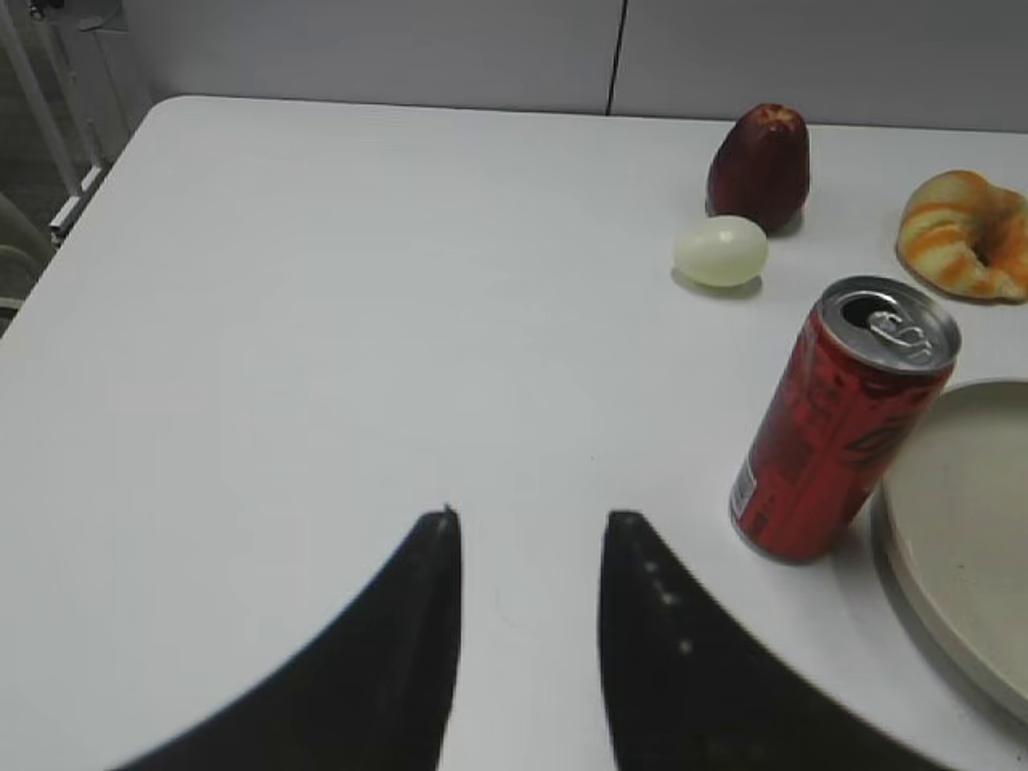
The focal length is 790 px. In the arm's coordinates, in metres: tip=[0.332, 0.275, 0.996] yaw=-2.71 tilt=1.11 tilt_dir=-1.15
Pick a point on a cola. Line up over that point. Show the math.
Cola: at (839, 420)
Spot straight below the gripper: below the picture
Error right in the picture: about 0.122 m
Error up in the picture: about 0.133 m
Picture right, in the arm's axes = (cos(yaw), sin(yaw)) = (cos(-2.71), sin(-2.71)) = (-0.908, -0.418)
Picture up, in the arm's axes = (-sin(yaw), cos(yaw)) = (0.418, -0.908)
Move = error right * picture right + error up * picture up = 0.122 * (-0.908, -0.418) + 0.133 * (0.418, -0.908) = (-0.055, -0.172) m
Target = tip + move = (0.332, 0.275) + (-0.055, -0.172) = (0.277, 0.103) m
Distance to move = sqrt((-0.055)^2 + (-0.172)^2) = 0.181 m
Lined up before the move (within 0.02 m)? 0.181 >= 0.02, so no
